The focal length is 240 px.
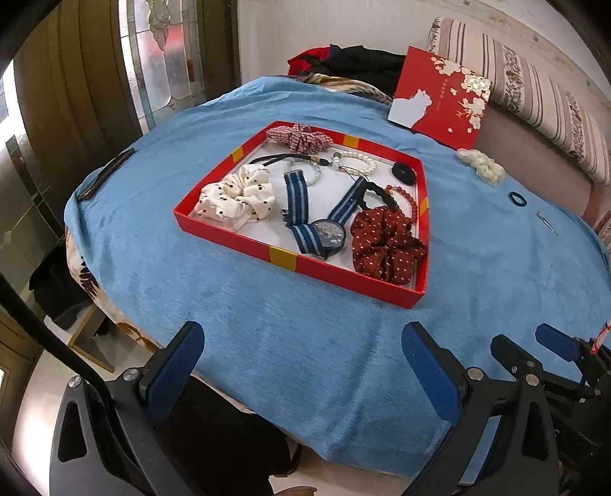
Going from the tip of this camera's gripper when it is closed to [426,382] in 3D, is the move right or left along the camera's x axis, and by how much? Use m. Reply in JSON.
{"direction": "right", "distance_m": 0.051}

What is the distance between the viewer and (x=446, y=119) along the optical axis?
0.429 m

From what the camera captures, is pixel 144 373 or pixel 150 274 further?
pixel 150 274

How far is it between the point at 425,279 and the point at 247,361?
168mm

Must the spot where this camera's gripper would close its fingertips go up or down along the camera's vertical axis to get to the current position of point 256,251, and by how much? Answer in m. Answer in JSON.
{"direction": "up", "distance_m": 0.039}

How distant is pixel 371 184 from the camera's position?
28.2 centimetres

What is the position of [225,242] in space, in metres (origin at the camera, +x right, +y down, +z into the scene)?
(-0.079, -0.013, 0.228)

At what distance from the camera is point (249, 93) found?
0.561 meters

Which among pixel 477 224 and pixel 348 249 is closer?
pixel 348 249

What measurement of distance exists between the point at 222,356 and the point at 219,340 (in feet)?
0.048

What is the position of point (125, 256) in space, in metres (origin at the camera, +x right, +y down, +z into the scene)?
(-0.221, 0.001, 0.228)

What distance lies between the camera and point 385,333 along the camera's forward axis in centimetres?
18.6

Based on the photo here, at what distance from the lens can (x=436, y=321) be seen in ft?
0.627

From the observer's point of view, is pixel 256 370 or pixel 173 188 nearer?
pixel 256 370

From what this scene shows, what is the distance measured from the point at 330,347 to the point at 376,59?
0.867m

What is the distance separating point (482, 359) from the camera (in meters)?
0.165

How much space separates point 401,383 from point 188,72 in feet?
3.859

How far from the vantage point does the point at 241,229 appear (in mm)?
246

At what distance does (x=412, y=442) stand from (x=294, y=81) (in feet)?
2.720

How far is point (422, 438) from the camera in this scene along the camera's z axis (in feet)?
0.432

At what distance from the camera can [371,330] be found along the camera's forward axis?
18.7 cm

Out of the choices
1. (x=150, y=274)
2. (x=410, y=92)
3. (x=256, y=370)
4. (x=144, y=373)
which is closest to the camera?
(x=144, y=373)

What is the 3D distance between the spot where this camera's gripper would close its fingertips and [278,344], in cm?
6.8

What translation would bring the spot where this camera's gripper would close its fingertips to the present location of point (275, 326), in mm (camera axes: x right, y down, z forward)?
(-24, 25, 60)

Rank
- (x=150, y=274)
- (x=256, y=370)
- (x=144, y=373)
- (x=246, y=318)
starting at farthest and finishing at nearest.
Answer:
(x=150, y=274), (x=246, y=318), (x=256, y=370), (x=144, y=373)

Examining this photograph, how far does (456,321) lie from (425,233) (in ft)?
0.327

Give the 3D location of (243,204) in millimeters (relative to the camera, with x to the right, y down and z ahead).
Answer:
(-63, -53, 234)
